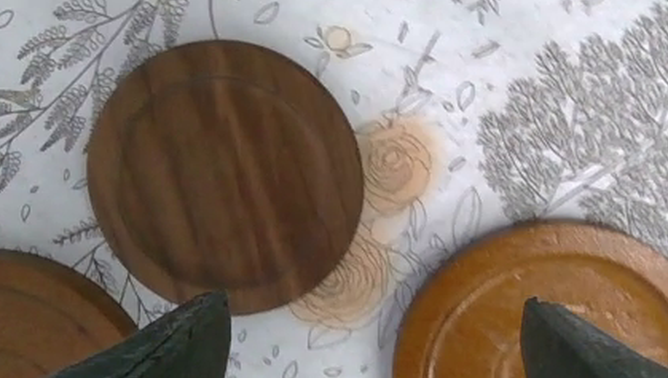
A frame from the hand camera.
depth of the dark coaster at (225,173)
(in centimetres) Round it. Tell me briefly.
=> Approximately 22 cm.
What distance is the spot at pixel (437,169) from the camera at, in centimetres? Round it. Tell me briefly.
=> The camera is 22 cm from the spot at pixel (437,169).
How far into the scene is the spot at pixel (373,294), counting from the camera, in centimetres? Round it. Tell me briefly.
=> Roughly 23 cm.
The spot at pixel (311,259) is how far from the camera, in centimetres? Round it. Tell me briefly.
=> 23 cm from the camera.
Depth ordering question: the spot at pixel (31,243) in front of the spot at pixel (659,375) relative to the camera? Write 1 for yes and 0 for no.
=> 0
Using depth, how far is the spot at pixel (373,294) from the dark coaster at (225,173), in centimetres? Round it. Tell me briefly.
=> That's roughly 6 cm.
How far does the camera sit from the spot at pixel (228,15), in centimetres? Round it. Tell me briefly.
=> Its depth is about 22 cm.
